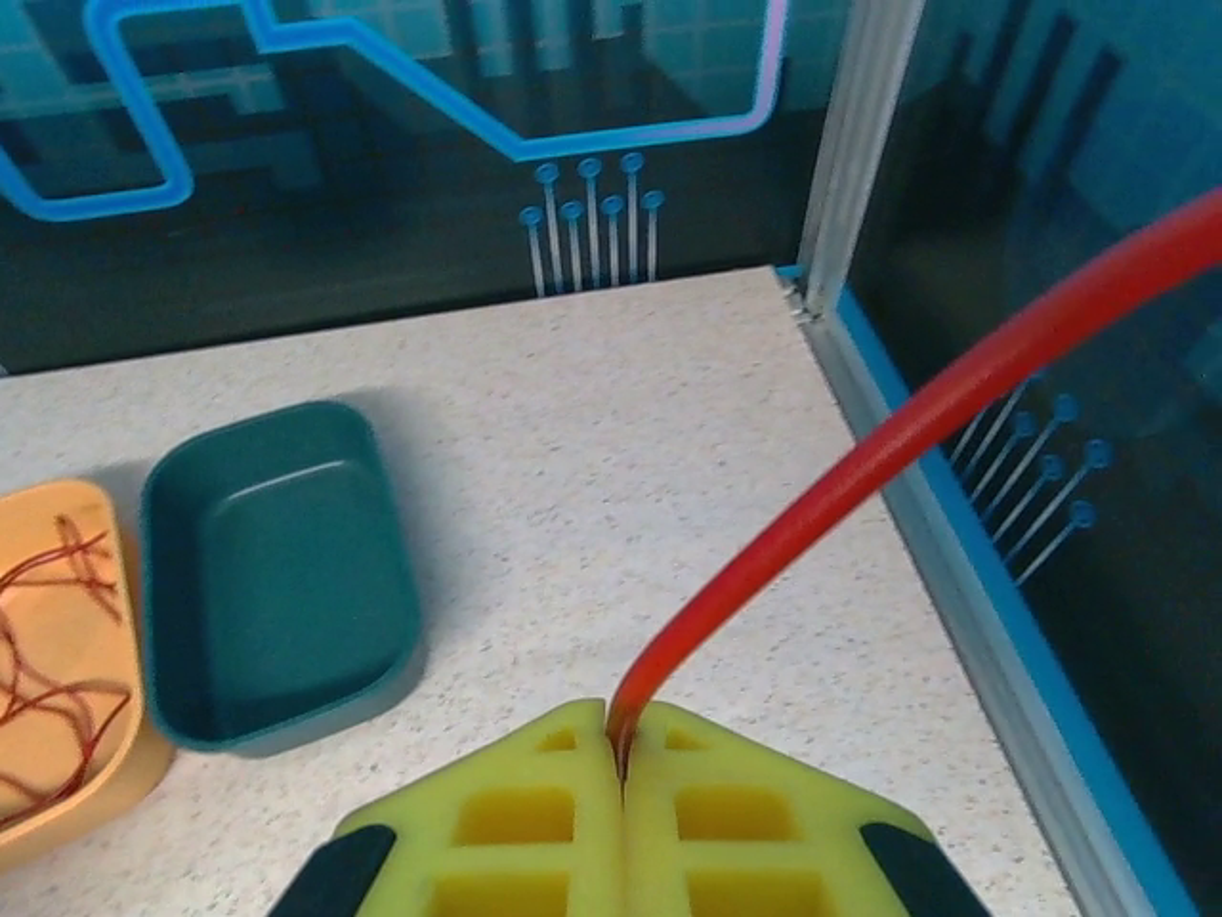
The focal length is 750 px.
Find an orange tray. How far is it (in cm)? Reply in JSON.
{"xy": [65, 606], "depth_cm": 53.5}
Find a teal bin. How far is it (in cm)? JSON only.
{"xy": [281, 610], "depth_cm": 53.1}
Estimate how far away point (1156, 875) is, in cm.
43.2
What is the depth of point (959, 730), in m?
0.47
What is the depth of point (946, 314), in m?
0.58
